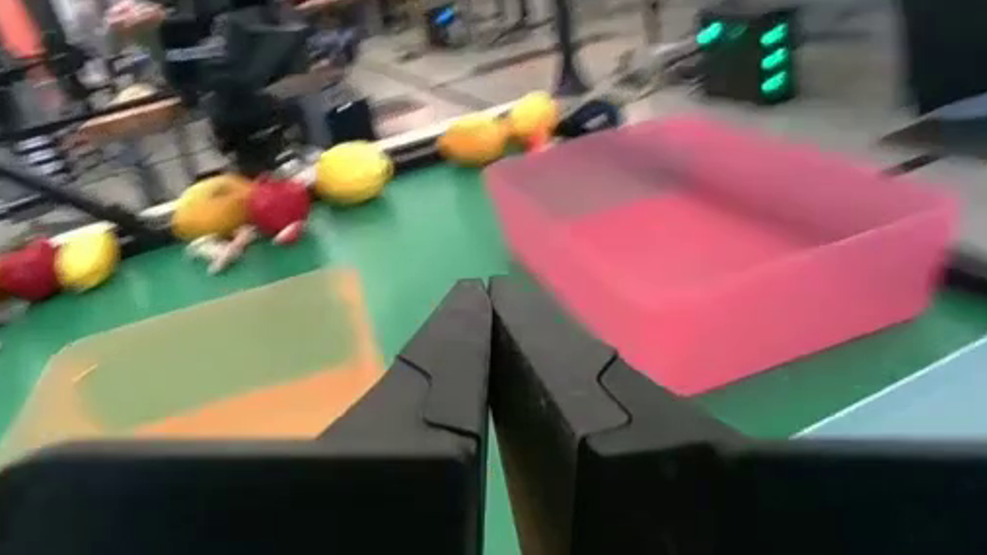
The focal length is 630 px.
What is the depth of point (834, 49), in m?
3.453
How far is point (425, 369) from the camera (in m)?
0.072
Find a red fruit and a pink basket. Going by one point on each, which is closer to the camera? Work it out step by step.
Red fruit: pixel (28, 281), depth ≈ 62.4 cm
Pink basket: pixel (729, 248), depth ≈ 44.5 cm
Comparison: 44.5 < 62.4
Answer: pink basket
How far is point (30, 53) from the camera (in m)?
2.764
